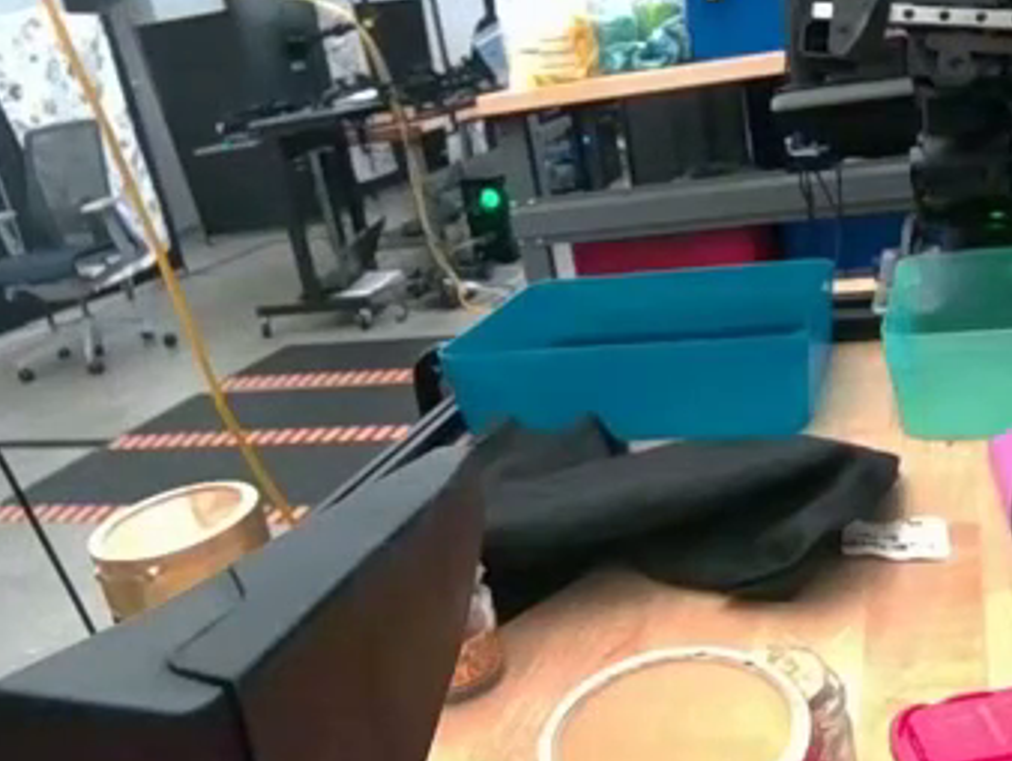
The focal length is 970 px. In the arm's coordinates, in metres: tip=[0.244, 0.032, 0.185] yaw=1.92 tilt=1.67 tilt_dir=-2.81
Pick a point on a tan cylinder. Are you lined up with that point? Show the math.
Tan cylinder: at (693, 753)
Spot straight below the gripper: below the image
Gap right in the image: about -0.016 m
Gap up in the image: about 0.072 m
Image right, in the arm's axes = (cos(yaw), sin(yaw)) = (cos(1.92), sin(1.92)) = (-0.342, 0.940)
Image up, in the arm's axes = (-sin(yaw), cos(yaw)) = (-0.940, -0.342)
Move = gap right * image right + gap up * image up = -0.016 * (-0.342, 0.940) + 0.072 * (-0.940, -0.342) = (-0.062, -0.040) m
Target = tip + move = (0.244, 0.032) + (-0.062, -0.040) = (0.182, -0.008) m
Distance to move = sqrt((-0.062)^2 + (-0.040)^2) = 0.074 m
Lined up (within 0.02 m)? 0.074 >= 0.02, so no
